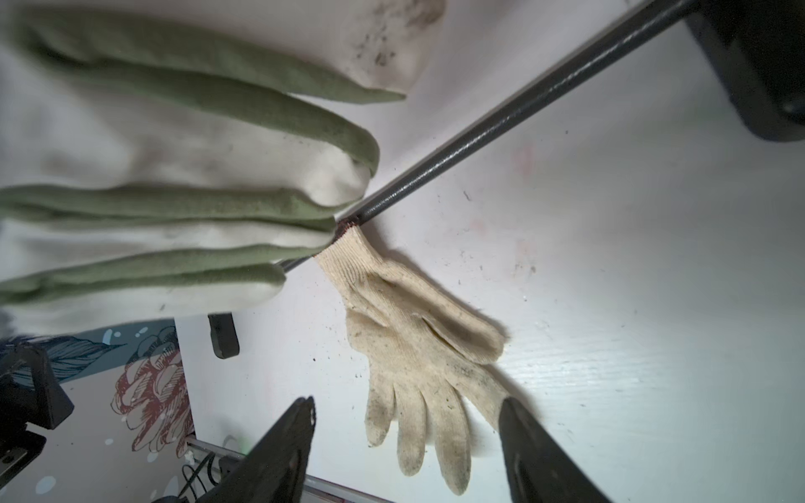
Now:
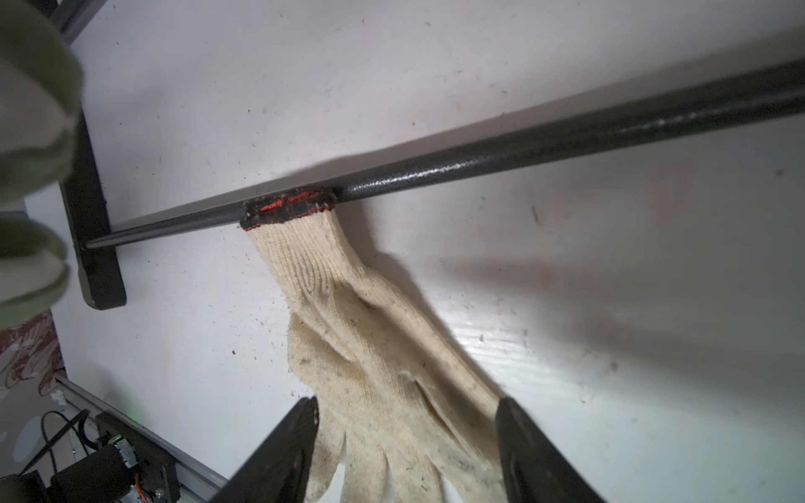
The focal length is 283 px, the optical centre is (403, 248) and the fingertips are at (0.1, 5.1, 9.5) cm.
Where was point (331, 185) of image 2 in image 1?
[356, 213]
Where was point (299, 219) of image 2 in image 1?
[341, 237]
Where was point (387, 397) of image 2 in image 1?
[408, 335]
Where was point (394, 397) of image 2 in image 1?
[410, 329]
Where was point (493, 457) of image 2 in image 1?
[482, 356]
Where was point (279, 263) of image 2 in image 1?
[334, 272]
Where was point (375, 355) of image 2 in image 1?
[395, 307]
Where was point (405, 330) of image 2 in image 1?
[414, 293]
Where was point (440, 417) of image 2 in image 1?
[441, 336]
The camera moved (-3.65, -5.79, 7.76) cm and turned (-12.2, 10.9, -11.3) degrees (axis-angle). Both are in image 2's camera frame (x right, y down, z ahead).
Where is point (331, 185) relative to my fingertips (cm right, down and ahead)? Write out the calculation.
In image 1: (356, 213)
Lens distortion: small
Without the rotation = (356, 213) rotated by (12.2, -10.9, 11.3) degrees = (309, 130)
Disparity in y = 130 - 185 = -55 px
Pixels from centre = 130 - 248 = -118 px
Depth = (focal length * move down - pixels from centre * move ahead) / disparity = (283 * (-5.79) - (-118) * 7.76) / (-55) = (-1638.57 - (-915.68)) / (-55) = -722.89 / (-55) = 13.1 cm
Right of the camera = (x - centre x) * depth / focal length = (331 - 403) * 13.1 / 283 = -3.3 cm
Down from the camera = (y - centre y) * depth / focal length = (185 - 248) * 13.1 / 283 = -2.9 cm
From the fingertips = (right, down, depth) - fingertips = (-3.3, -2.9, 13.1) - (0.1, 5.1, 9.5) = (-3.4, -8.0, 3.6) cm
Would closing now pinch that exact spot? no
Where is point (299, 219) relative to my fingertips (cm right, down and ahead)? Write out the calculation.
In image 1: (341, 237)
Lens distortion: small
Without the rotation = (341, 237) rotated by (12.2, -10.9, 11.3) degrees = (288, 154)
Disparity in y = 154 - 219 = -65 px
Pixels from centre = 154 - 248 = -94 px
Depth = (focal length * move down - pixels from centre * move ahead) / disparity = (283 * (-5.79) - (-94) * 7.76) / (-65) = (-1638.57 - (-729.44)) / (-65) = -909.13 / (-65) = 14.0 cm
Right of the camera = (x - centre x) * depth / focal length = (299 - 403) * 14.0 / 283 = -5.1 cm
Down from the camera = (y - centre y) * depth / focal length = (219 - 248) * 14.0 / 283 = -1.4 cm
From the fingertips = (right, down, depth) - fingertips = (-5.1, -1.4, 14.0) - (0.1, 5.1, 9.5) = (-5.2, -6.5, 4.5) cm
Would closing now pinch that exact spot? no
